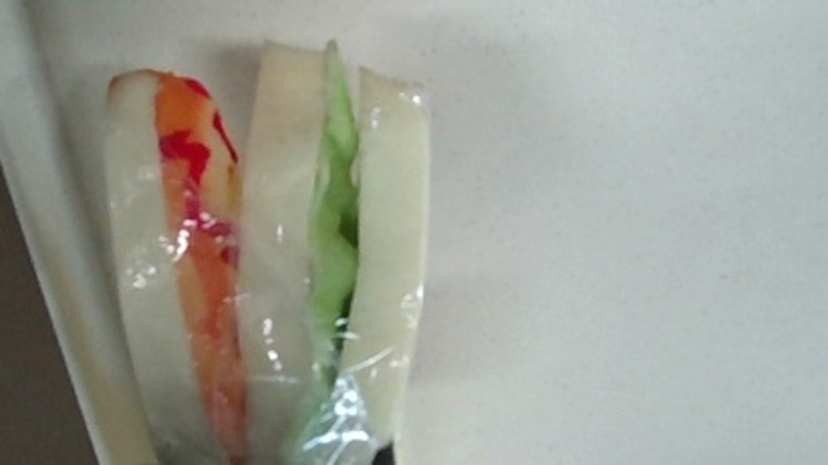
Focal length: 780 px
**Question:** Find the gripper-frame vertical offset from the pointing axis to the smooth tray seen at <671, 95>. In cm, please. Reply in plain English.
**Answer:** The up/down offset of the smooth tray seen at <671, 95> from the tool axis, in gripper coordinates, is 7 cm up.

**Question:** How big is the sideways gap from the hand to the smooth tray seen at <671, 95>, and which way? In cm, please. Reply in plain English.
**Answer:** The side offset from the fingertips to the smooth tray seen at <671, 95> works out to 9 cm to the right.

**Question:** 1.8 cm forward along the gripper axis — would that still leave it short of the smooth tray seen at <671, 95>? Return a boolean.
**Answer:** true

